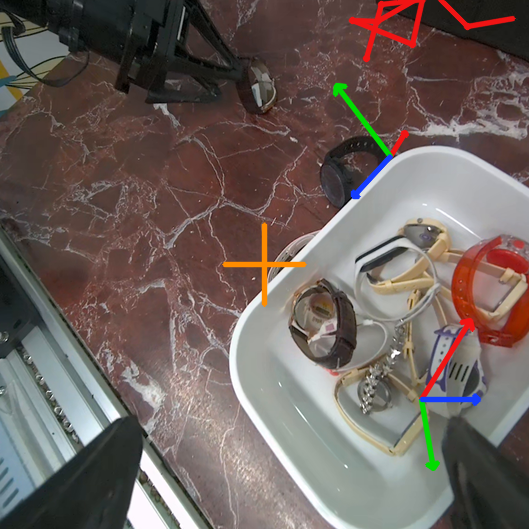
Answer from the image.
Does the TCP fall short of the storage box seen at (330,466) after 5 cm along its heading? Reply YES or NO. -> YES
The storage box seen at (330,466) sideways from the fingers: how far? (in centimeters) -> I'd say 3.1 cm right.
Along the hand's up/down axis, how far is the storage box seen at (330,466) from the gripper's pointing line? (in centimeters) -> Target offset 14.2 cm down.
